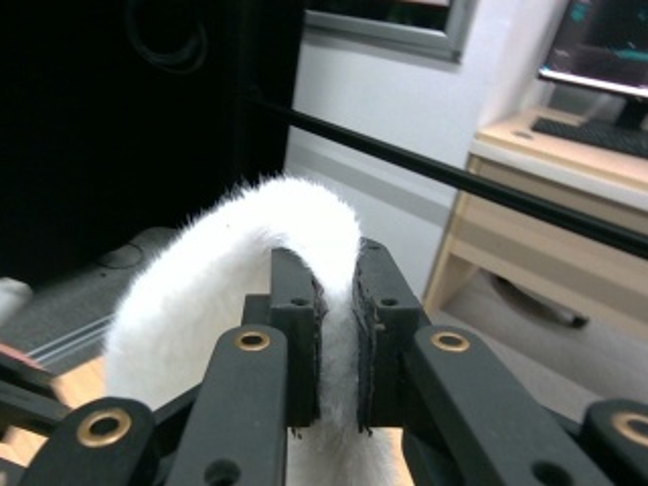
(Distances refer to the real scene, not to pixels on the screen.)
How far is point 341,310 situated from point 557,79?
165.3 centimetres

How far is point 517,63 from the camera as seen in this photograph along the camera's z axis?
51.95 inches

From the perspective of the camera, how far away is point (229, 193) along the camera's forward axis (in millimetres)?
1591

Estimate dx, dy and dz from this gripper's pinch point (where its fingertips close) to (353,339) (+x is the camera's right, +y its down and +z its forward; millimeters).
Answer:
(6, 13, -21)

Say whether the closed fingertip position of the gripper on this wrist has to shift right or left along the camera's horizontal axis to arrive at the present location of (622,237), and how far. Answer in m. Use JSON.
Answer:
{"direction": "right", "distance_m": 0.572}

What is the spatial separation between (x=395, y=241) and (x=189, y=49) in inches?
37.88

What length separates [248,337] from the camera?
0.070m

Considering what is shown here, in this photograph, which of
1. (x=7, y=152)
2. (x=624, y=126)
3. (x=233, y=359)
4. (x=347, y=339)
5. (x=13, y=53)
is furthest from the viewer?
(x=624, y=126)

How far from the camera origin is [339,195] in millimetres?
1694

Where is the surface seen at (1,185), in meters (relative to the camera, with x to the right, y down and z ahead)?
(-0.967, -0.173, 1.236)

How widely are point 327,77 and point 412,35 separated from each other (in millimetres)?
336

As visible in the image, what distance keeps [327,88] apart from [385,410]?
1.560 metres

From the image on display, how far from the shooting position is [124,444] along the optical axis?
5.0cm

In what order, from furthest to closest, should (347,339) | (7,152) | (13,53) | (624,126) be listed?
(624,126), (7,152), (13,53), (347,339)

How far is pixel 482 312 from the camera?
5.839ft

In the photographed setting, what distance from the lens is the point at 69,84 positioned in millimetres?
1250

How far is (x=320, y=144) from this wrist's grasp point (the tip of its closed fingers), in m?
1.600

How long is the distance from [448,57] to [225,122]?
0.709 metres

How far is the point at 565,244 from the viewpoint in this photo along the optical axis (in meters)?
1.283

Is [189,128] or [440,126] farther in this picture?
[189,128]

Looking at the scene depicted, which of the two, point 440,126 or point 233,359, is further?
point 440,126

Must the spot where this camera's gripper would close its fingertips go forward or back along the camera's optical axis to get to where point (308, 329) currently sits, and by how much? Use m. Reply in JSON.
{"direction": "back", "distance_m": 0.033}

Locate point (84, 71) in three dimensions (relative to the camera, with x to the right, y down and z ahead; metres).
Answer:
(-0.722, -0.515, 1.263)

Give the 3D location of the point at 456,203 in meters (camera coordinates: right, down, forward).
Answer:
(0.412, -0.124, 1.418)

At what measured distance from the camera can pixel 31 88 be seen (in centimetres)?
117.3

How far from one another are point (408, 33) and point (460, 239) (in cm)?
65.8
